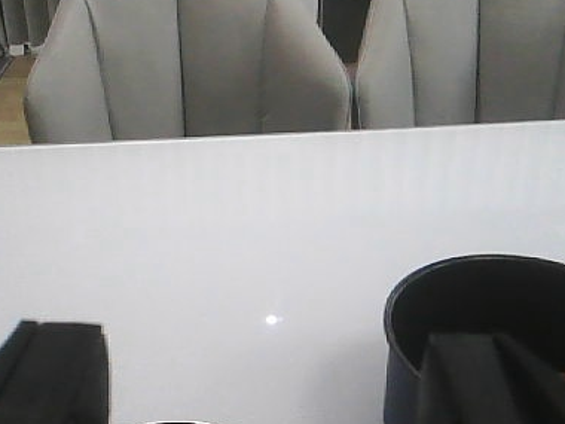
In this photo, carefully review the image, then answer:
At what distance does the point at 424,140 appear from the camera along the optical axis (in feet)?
3.011

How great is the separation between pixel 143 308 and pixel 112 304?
0.027 metres

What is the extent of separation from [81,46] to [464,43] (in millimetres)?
624

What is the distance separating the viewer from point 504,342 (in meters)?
0.106

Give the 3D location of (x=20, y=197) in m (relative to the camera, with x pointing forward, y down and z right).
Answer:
(0.760, -0.016, -0.275)

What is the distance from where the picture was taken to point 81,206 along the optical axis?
747mm

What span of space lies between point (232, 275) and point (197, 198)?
6.16 inches

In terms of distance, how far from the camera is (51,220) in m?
0.717

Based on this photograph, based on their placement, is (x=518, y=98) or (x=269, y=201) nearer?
(x=269, y=201)

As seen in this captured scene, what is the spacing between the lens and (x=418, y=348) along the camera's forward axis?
49.8cm

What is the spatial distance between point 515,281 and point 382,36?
73.9 centimetres

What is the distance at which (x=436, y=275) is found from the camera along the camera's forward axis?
482mm

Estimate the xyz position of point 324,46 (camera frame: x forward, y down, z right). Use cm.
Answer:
(112.5, -25.5, 6.5)

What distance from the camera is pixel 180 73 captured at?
1171 mm

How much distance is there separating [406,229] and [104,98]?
1.938 ft

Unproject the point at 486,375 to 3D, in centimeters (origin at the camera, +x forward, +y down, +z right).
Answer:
(10.0, 2.2, 2.8)

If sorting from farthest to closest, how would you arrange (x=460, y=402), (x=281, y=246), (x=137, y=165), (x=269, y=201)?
(x=137, y=165)
(x=269, y=201)
(x=281, y=246)
(x=460, y=402)

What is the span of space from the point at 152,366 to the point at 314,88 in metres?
0.676

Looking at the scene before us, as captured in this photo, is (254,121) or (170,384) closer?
(170,384)

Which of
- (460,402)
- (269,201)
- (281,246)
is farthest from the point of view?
(269,201)

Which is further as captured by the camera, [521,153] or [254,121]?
[254,121]

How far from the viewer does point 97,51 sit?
1.095 meters

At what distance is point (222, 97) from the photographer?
1.171 meters
